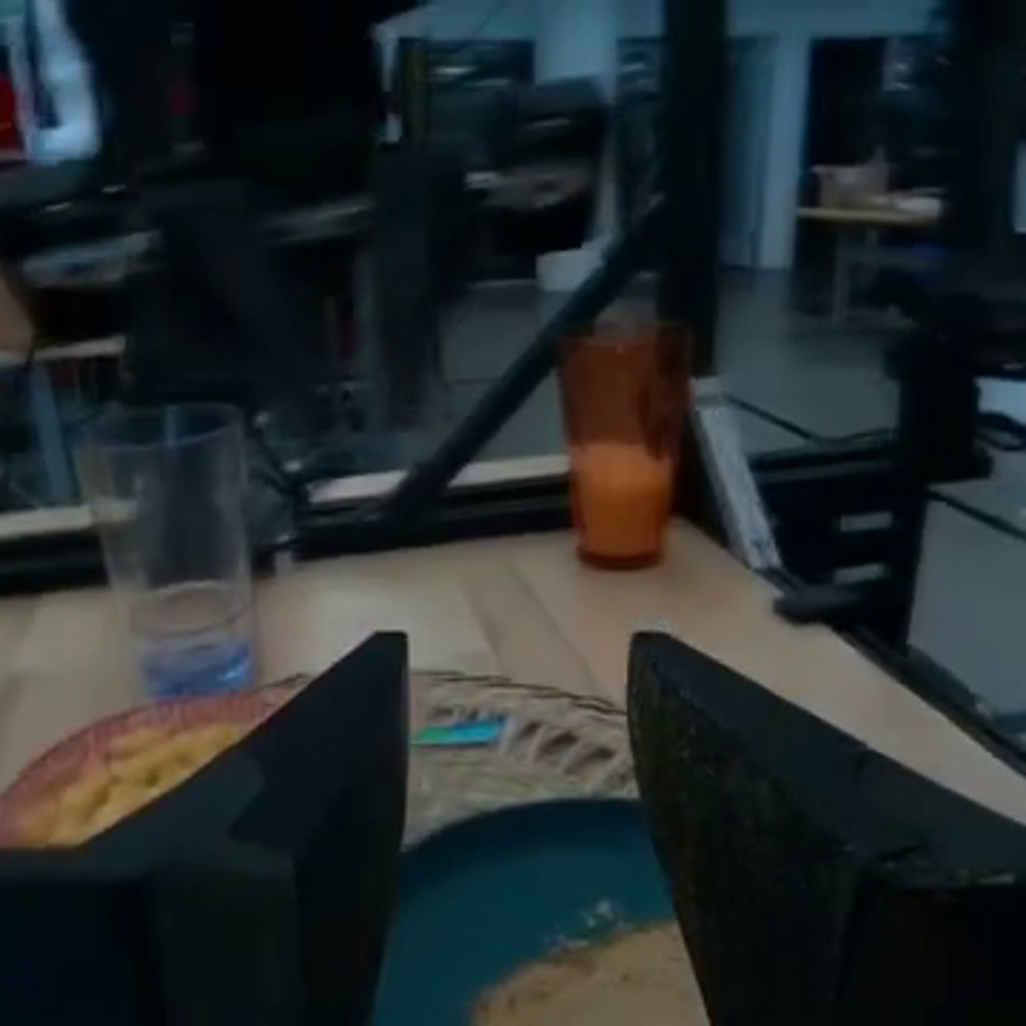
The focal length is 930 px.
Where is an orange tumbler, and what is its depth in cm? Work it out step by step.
Pixel: (625, 383)
Edge pixels: (568, 446), (679, 446)
Span in the image = 679 - 568 = 111 px
True span: about 7.3 cm
Depth = focal length * true span / span in the image = 930 * 7.3 / 111 = 61.2 cm
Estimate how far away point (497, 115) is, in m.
0.260
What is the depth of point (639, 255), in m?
0.650
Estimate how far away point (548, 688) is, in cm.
48.2
